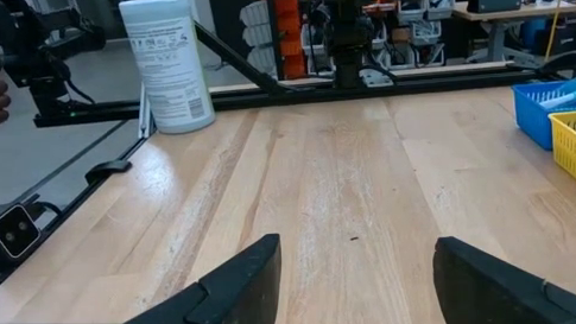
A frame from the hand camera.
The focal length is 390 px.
Check: the point at <413, 29> nearer than 100 centimeters to camera? -> Nope
For the point at <443, 154> and the point at <448, 258>, whose distance to the camera is larger? Reply in plain English. -> My answer is the point at <443, 154>.
Range to the point at <77, 211>? Reply in plain English. -> It's roughly 47.6 centimeters from the lens.
distance from camera to the point at <310, 199>? Reply in plain English. -> That's 43.1 centimeters.
Please give distance of the point at <457, 135> from the point at <77, 211>. Reply in plain English. -> Roughly 50.4 centimeters in a straight line.
From the camera, how far is the point at <563, 25>? Reply in plain English. -> Roughly 325.6 centimeters from the viewpoint.
